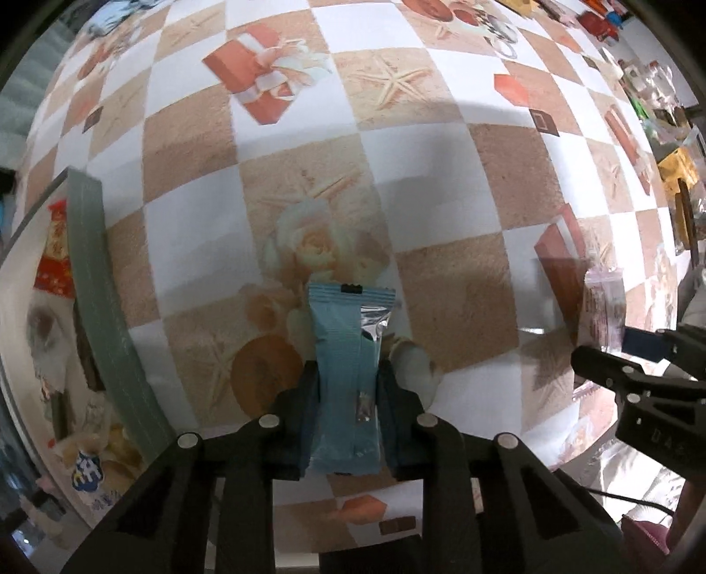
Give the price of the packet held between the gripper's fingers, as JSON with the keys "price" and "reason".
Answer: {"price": null, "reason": "The photo doesn't show what the packet cost."}
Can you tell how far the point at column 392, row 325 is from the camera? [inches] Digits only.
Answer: 5.2
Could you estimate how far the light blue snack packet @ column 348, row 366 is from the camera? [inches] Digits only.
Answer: 4.4
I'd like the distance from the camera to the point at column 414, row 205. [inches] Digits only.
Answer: 5.0
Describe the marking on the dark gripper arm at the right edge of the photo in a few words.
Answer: Faint lettering, hard to read.
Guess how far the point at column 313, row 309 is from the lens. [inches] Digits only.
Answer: 4.6
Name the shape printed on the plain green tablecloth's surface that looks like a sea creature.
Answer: A starfish, but the tablecloth is brown-and-white checked, not plain green.
